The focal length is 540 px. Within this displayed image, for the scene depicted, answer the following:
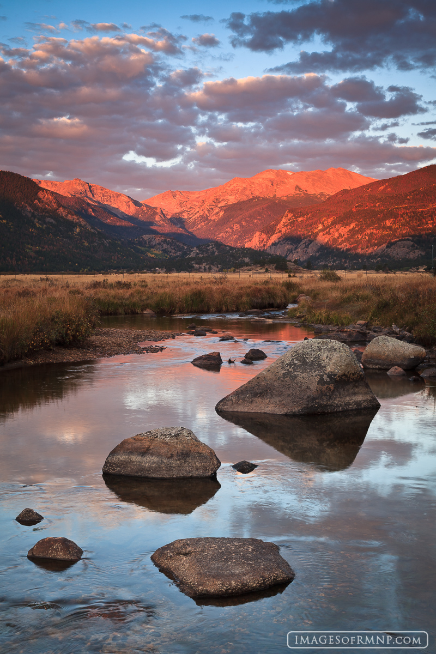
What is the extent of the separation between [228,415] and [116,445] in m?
2.96

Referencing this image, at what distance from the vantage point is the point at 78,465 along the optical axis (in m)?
8.42

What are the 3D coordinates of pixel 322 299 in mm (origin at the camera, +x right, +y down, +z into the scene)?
(7672, -2013, 39594)

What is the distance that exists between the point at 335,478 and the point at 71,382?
922 cm

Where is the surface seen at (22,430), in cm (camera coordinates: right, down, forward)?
(-376, 198, 1041)

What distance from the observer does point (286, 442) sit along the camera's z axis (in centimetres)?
966

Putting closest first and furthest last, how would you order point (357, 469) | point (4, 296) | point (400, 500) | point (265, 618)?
point (265, 618)
point (400, 500)
point (357, 469)
point (4, 296)

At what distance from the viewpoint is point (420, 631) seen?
443cm

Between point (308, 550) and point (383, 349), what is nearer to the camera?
point (308, 550)

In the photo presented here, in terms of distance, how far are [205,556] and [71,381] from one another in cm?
1082

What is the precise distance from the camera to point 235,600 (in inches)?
191

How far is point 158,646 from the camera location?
4227 mm

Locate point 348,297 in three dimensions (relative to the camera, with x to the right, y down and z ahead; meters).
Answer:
(8.67, -1.94, 35.97)

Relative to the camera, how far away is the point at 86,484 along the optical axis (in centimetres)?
762

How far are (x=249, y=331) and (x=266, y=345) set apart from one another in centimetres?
616

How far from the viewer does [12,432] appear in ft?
33.6

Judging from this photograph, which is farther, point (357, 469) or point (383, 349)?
point (383, 349)

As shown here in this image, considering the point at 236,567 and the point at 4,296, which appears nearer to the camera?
the point at 236,567

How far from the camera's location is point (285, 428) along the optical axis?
34.7ft

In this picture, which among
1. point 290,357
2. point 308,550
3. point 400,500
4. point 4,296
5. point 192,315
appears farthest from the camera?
point 192,315

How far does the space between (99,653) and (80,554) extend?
1.52 m

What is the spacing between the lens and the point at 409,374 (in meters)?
16.8

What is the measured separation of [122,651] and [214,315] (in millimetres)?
36366
